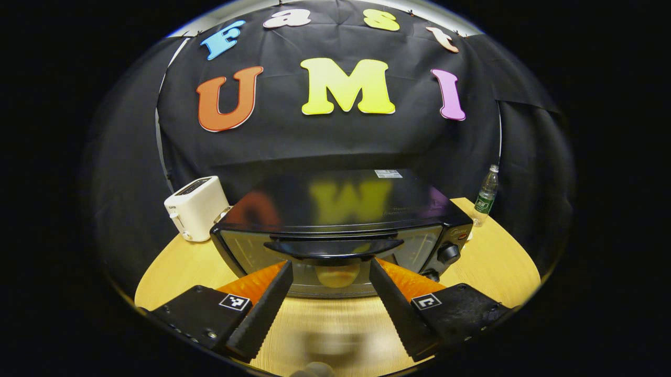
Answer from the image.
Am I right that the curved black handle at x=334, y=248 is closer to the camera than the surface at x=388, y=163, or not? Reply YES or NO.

YES.

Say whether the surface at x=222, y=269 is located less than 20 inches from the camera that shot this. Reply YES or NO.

YES.

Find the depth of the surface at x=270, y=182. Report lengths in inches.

It's roughly 11.6 inches from the lens.

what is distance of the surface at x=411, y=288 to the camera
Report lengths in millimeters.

Approximately 85 millimeters.

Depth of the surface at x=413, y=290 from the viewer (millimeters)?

Somewhere near 81 millimeters.

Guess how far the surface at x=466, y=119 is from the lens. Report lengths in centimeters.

Close to 47.5 centimeters.

